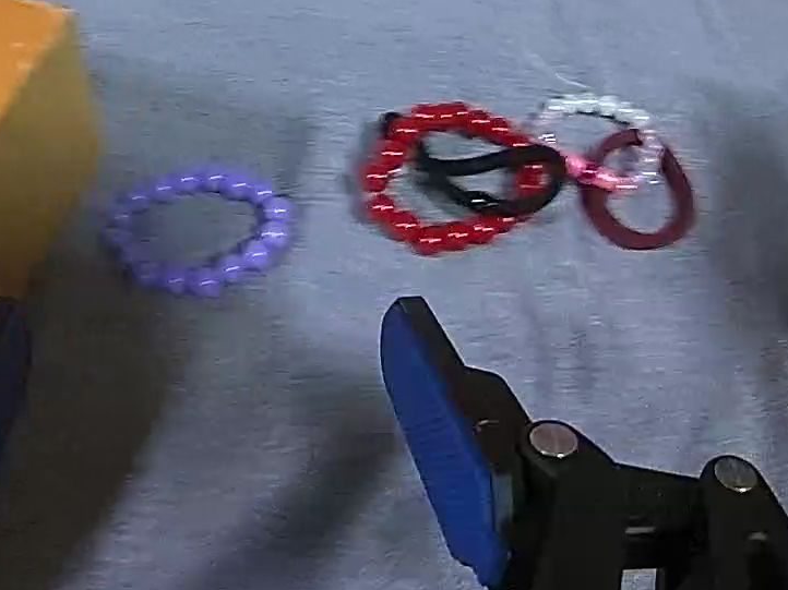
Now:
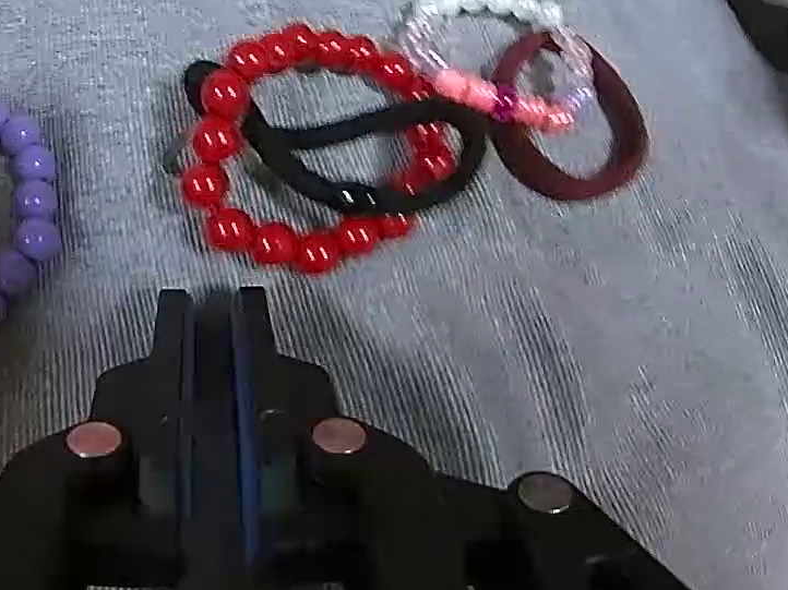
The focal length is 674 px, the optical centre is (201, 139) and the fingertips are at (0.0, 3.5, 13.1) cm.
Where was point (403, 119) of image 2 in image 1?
[521, 160]
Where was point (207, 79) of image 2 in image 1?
[400, 118]
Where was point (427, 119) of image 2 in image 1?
[534, 171]
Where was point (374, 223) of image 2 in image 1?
[487, 220]
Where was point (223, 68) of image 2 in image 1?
[407, 118]
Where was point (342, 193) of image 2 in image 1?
[470, 198]
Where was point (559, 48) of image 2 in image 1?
[641, 143]
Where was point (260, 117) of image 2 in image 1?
[425, 151]
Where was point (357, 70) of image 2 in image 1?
[497, 134]
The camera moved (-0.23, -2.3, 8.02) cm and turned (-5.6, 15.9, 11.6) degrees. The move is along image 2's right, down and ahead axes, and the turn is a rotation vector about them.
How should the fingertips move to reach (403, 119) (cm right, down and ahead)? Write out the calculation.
In image 1: (521, 160)
Lens distortion: too large to triangulate
Depth by eye ≈ 14.8 cm
Right of the camera ≈ 4.6 cm
Down from the camera ≈ -0.5 cm
From the fingertips = (right, down, depth) - fingertips = (4.6, -0.5, 14.8) - (0.0, 3.5, 13.1) = (4.6, -4.0, 1.7) cm
Would closing now pinch that exact spot? no
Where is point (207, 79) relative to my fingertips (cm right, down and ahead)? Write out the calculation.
In image 1: (400, 118)
Lens distortion: small
Without the rotation = (400, 118) rotated by (5.6, -15.9, -11.6) degrees = (195, 34)
Disparity in y = 34 - 79 = -45 px
Pixels from centre = 34 - 139 = -105 px
Depth = (focal length * move down - pixels from centre * move ahead) / disparity = (674 * (-2.3) - (-105) * 8.02) / (-45) = (-1550.2 - (-842.1)) / (-45) = -708.1 / (-45) = 15.7 cm
Right of the camera = (x - centre x) * depth / focal length = (207 - 201) * 15.7 / 674 = 0.1 cm
Down from the camera = (y - centre y) * depth / focal length = (79 - 139) * 15.7 / 674 = -1.4 cm
From the fingertips = (right, down, depth) - fingertips = (0.1, -1.4, 15.7) - (0.0, 3.5, 13.1) = (0.1, -4.9, 2.6) cm
Would closing now pinch that exact spot? no
